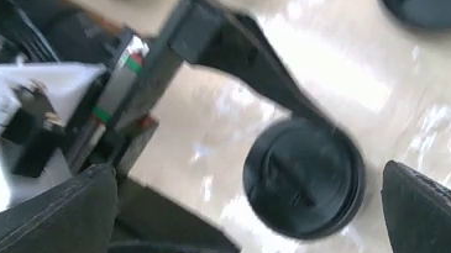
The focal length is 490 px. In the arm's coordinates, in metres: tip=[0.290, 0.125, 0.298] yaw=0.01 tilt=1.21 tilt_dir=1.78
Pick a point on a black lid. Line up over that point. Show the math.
Black lid: at (304, 174)
Spot straight below the gripper: (406, 224)
Error right in the image ~ -0.049 m
Error up in the image ~ 0.029 m
Image right, in the arm's axes = (cos(yaw), sin(yaw)) = (cos(0.01), sin(0.01)) = (1.000, 0.010)
Image up, in the arm's axes = (-sin(yaw), cos(yaw)) = (-0.010, 1.000)
Move = error right * image right + error up * image up = -0.049 * (1.000, 0.010) + 0.029 * (-0.010, 1.000) = (-0.049, 0.029) m
Goal = tip + move = (0.290, 0.125) + (-0.049, 0.029) = (0.241, 0.154) m
Distance to move = sqrt((-0.049)**2 + 0.029**2) = 0.057 m
Lined up to begin with (within 0.02 m)? 0.057 >= 0.02, so no
